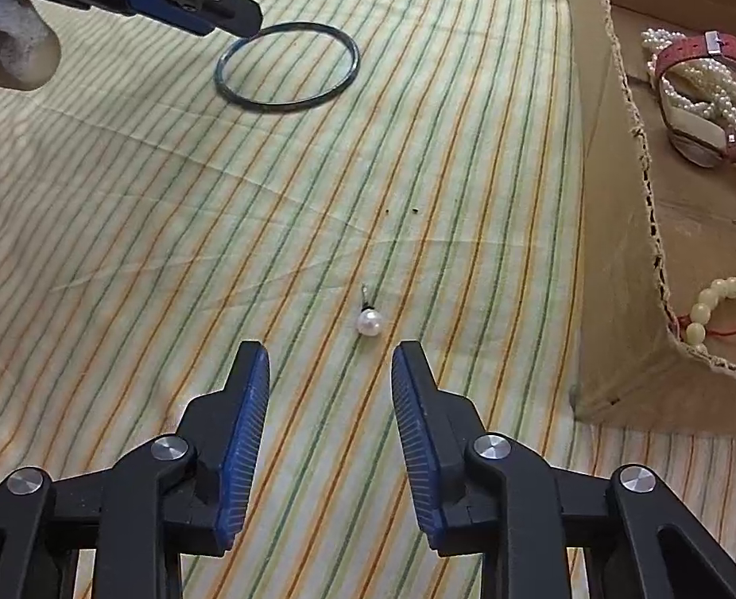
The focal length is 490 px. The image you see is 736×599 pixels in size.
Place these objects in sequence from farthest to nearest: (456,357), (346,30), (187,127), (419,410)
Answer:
(346,30) → (187,127) → (456,357) → (419,410)

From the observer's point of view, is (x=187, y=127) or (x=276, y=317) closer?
(x=276, y=317)

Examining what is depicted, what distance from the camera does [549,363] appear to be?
5.83 inches

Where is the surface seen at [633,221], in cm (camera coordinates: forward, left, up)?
(10.8, -6.6, 1.7)

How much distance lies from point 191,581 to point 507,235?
152 millimetres

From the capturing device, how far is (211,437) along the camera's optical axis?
7.9 cm

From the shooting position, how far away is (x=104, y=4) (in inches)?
6.53

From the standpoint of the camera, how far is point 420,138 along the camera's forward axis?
187mm

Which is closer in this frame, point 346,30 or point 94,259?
point 94,259

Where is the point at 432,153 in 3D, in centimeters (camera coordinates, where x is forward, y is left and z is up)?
(18.3, -2.6, 5.6)

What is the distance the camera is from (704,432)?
0.406ft

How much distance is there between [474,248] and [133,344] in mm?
121

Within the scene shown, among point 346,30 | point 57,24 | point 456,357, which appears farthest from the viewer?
point 57,24

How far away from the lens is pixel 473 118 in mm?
191

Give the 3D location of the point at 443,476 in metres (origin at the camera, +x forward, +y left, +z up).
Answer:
(0.075, -0.012, -0.029)

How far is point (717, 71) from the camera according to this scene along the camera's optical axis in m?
0.184

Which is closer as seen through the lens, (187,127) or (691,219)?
(691,219)

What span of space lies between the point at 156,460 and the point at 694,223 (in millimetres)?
193

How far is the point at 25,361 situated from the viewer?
15.1 cm

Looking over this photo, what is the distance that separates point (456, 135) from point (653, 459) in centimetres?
14.2

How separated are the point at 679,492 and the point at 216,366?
0.513ft

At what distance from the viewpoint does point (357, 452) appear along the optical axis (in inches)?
5.47
